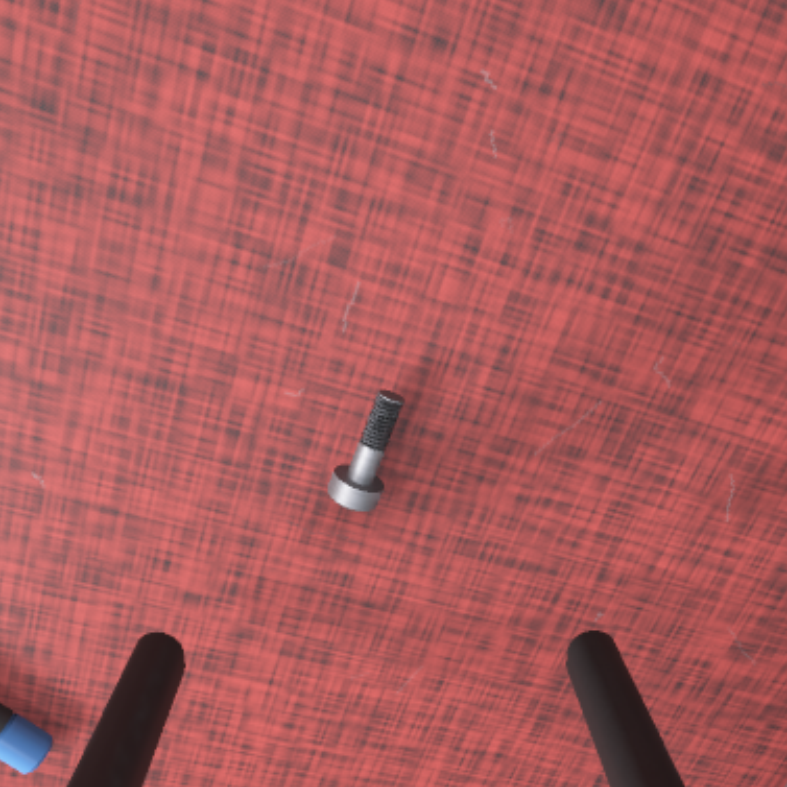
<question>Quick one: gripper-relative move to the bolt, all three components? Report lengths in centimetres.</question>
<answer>0.3 cm left, then 3.1 cm up, then 1.8 cm forward</answer>
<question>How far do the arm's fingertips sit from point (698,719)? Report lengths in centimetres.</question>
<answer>approximately 10.4 cm</answer>
